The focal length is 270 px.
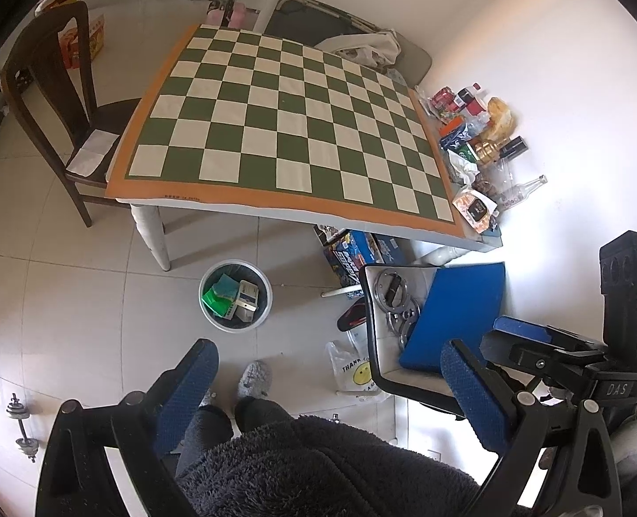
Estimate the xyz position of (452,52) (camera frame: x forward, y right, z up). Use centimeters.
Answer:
(100.0, 70.0, 110.9)

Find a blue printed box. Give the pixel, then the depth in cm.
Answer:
[359,253], 113.7 cm

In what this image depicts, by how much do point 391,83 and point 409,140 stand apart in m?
0.331

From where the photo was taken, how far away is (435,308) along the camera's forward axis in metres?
0.902

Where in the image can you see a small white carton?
(247,295)

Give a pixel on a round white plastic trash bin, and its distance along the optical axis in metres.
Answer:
[206,311], 0.803 metres

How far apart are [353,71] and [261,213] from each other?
67.4cm

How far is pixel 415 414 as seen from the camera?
1.134 metres

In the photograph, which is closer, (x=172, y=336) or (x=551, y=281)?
(x=551, y=281)

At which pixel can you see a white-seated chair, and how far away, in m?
(381, 342), 0.846 m

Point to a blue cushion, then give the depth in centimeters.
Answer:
(456, 311), 82.8 centimeters

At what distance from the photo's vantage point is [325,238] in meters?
1.343

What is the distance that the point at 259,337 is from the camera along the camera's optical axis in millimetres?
1112

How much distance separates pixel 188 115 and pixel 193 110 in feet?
0.066

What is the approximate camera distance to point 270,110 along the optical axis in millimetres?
566

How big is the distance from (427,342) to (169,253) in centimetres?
107.4

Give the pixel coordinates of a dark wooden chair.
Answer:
[47,108]

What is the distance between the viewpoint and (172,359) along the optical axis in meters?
0.921

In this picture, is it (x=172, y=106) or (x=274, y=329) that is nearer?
(x=172, y=106)

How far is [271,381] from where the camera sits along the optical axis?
40.92 inches

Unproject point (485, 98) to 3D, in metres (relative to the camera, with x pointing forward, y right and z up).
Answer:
(0.865, 0.718, 0.705)

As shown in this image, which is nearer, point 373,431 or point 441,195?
point 441,195

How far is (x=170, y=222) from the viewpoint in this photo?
1.090 m
